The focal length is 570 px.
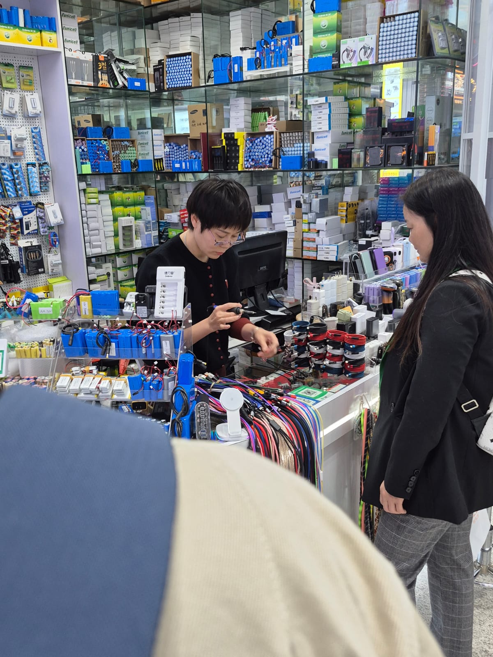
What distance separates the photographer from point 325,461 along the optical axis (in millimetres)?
2350

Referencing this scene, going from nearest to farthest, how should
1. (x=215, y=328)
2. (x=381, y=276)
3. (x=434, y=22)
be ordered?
(x=215, y=328) → (x=381, y=276) → (x=434, y=22)

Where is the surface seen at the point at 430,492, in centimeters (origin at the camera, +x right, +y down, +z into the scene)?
(56, 50, 173)

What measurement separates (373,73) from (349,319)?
2.86 metres

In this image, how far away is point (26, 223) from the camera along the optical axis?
177 inches

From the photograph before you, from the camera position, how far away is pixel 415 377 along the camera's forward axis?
1.67 meters

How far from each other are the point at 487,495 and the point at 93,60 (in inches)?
188

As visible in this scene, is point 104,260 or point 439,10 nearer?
point 439,10

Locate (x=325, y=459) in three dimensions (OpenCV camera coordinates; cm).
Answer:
(32, 54, 235)

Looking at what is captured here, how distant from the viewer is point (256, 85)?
5504 millimetres

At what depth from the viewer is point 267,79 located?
5.18 m

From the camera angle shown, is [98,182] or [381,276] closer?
[381,276]

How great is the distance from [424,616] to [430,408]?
132 cm

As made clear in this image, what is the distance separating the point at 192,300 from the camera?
2.62 metres

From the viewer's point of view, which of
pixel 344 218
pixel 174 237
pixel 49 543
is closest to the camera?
pixel 49 543

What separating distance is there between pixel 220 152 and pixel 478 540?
4.33m

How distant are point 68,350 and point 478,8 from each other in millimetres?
3324

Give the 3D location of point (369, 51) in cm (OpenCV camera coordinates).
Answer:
(95, -214, 442)

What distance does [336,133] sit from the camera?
485cm

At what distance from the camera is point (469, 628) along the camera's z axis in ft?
6.36

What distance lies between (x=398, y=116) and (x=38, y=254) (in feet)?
10.1

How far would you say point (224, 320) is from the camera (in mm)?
2203

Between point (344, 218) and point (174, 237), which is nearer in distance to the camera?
point (174, 237)
